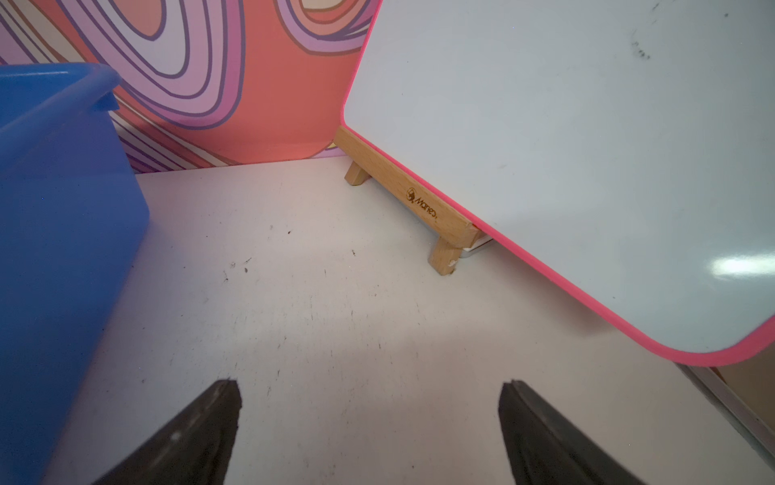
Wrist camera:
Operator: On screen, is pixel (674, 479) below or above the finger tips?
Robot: Below
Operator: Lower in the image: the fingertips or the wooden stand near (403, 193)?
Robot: The fingertips
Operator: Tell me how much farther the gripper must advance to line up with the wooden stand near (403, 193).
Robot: 0.175 m
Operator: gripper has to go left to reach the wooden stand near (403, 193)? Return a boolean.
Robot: False
